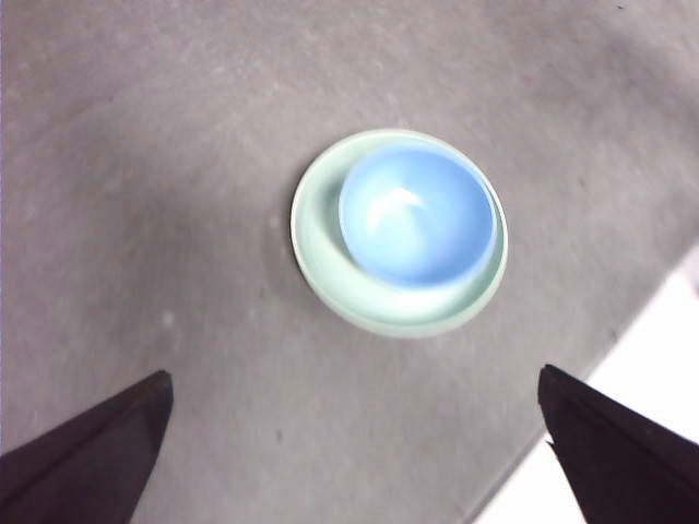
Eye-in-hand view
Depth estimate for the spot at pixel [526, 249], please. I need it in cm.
approximately 48.7 centimeters
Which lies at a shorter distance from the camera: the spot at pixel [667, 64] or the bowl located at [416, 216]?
the bowl located at [416, 216]
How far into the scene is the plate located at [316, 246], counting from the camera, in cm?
approximately 44.6 centimeters
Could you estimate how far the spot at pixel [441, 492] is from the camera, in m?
approximately 0.404 meters
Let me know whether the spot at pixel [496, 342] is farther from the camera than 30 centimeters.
yes
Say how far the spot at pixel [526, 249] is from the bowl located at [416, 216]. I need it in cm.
approximately 11.6 centimeters
